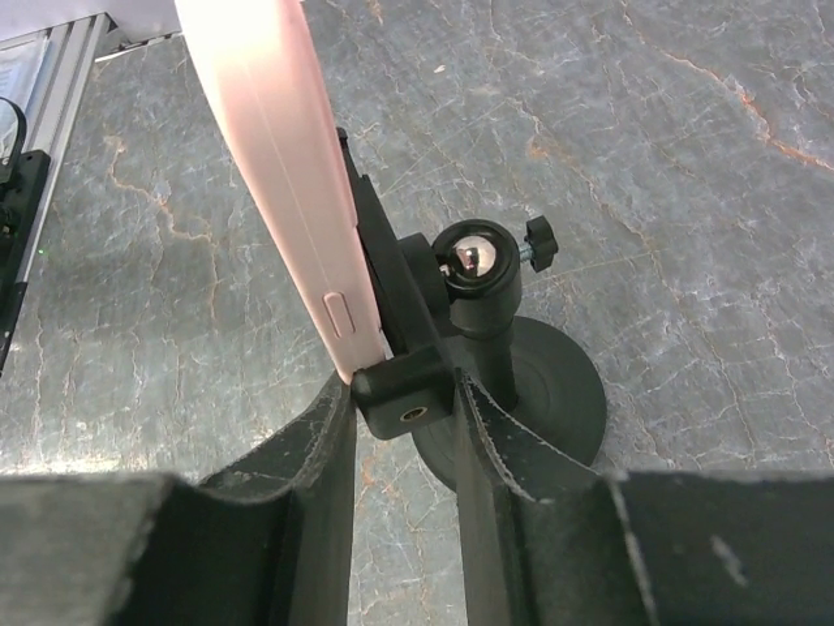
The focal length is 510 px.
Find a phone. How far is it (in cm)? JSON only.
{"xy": [250, 46], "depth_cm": 7.2}
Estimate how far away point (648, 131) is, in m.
0.36
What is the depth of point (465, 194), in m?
0.37
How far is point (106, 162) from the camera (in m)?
0.48
